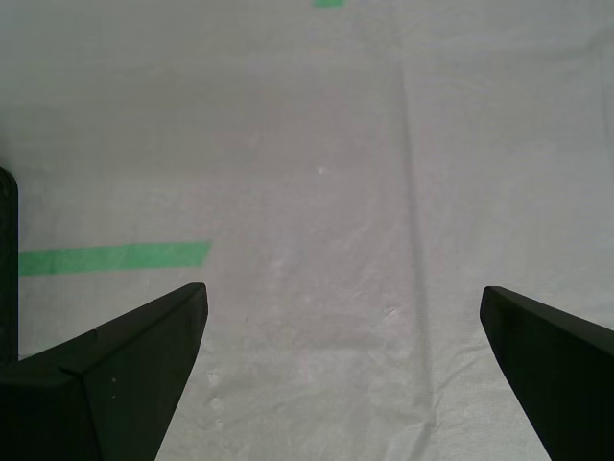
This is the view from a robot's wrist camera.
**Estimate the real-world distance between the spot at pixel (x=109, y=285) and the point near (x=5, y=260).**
2.9in.

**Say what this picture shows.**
It shows a wrinkled, pale grey sheet-like surface with two bits of green tape, seen between the dark fingers of a gripper.

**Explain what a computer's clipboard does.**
It temporarily holds copied or cut data so that it can be pasted somewhere else.

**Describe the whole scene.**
A mostly bare, pale grey surface with creases and wrinkles fills the view. A green strip lies on the left and a small piece of green shows at the top edge. Dark gripper fingers reach in from the lower corners, and part of a black object with a rounded corner shows at the left edge.

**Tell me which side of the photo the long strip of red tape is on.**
Left, but the strip is green.

